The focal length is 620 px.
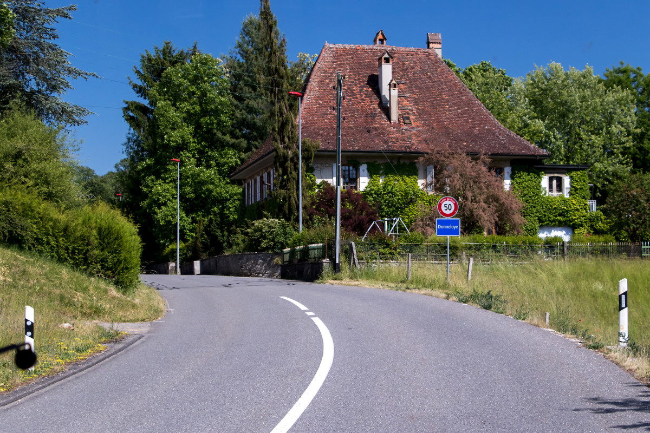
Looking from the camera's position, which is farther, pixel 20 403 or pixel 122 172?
pixel 122 172

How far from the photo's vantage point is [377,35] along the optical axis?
153ft

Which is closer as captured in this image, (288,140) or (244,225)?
(288,140)

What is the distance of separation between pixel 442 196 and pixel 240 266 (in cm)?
1288

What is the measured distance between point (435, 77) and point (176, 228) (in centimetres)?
2424

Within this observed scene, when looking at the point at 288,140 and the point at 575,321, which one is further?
the point at 288,140

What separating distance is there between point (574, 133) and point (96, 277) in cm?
5077

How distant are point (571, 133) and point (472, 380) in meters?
55.6

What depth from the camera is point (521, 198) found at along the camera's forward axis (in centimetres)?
3878

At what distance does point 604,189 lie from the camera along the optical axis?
178 ft

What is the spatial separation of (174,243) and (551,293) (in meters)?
39.7

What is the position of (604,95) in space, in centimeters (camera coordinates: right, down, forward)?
(2543, -1100, 5666)

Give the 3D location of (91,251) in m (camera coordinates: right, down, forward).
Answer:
(-6.10, 0.93, 16.27)

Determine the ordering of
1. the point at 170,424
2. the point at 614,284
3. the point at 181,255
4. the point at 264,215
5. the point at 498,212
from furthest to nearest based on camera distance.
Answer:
the point at 181,255
the point at 264,215
the point at 498,212
the point at 614,284
the point at 170,424

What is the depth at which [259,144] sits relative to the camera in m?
54.1

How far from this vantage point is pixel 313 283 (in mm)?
24844

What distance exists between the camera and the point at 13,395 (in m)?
6.75

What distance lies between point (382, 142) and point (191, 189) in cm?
2015

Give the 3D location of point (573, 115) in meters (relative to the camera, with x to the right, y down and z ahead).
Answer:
(22.39, -9.11, 56.19)

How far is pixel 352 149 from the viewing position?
3591 centimetres

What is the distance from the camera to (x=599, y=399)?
6.10 meters

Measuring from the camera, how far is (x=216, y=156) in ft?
169

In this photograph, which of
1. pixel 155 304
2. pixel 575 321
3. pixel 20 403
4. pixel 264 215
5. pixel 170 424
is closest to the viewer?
pixel 170 424
